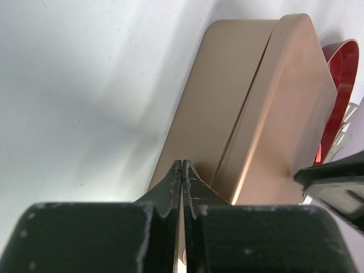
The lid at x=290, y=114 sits 8.5cm from the gripper's fingertips.
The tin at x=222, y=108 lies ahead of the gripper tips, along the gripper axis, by 2.5cm.
